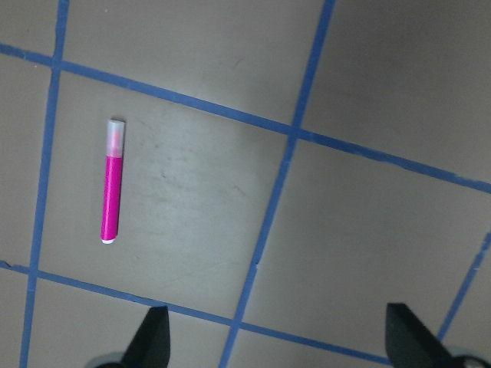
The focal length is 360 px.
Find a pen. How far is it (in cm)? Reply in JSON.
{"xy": [115, 126], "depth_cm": 36.2}
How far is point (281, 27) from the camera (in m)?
0.337
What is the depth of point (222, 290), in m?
0.419
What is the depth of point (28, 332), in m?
0.439
